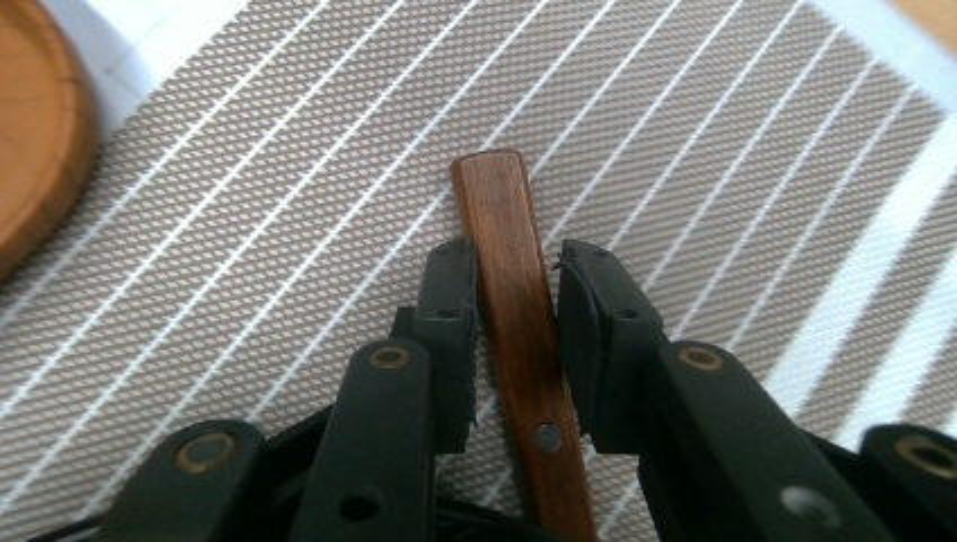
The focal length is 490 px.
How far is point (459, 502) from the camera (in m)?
0.103
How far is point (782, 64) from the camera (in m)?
0.128
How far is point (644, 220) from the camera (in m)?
0.119
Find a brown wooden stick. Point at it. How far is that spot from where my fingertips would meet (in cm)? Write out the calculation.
Where the fingertips would meet: pixel (516, 308), depth ≈ 11.2 cm
Brown wooden stick: pixel (490, 179), depth ≈ 9.5 cm
Forward = object depth - fingertip depth = 9.5 - 11.2 = -1.7 cm
Right of the fingertips ≈ -0.6 cm
Down from the fingertips ≈ -2.6 cm
Distance = √(forward² + right² + down²) = √((-1.7)² + (-0.6)² + (-2.6)²) = 3.2 cm
